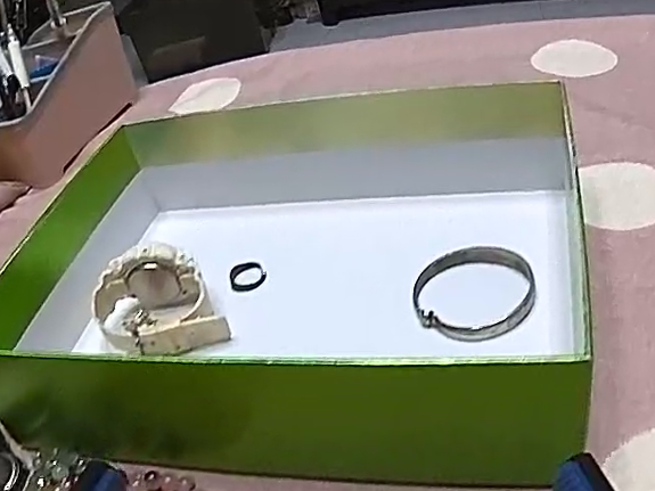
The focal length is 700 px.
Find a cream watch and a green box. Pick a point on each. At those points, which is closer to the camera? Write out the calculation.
Cream watch: at (161, 299), depth ~ 38.5 cm
Green box: at (433, 422), depth ~ 24.1 cm
Comparison: 24.1 < 38.5
Answer: green box
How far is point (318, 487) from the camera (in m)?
0.282
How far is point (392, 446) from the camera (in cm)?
25.5
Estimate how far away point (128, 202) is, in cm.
43.4
